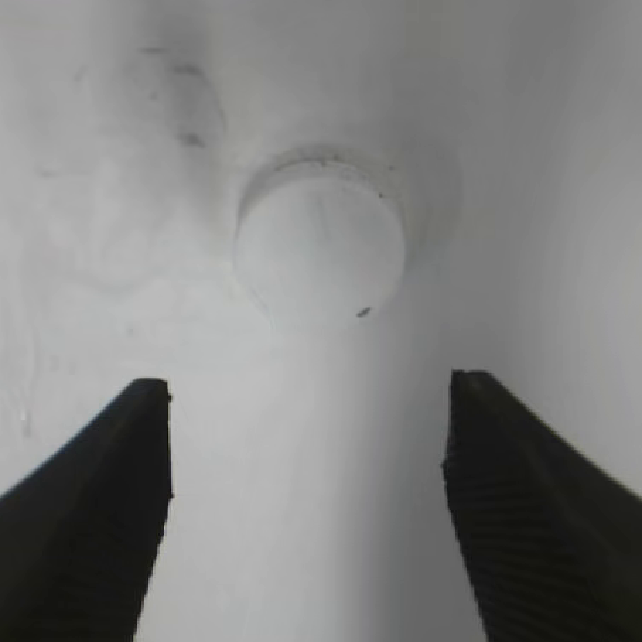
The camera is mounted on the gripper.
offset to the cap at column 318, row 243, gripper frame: right: 0.3cm, up: 1.5cm, forward: 4.9cm
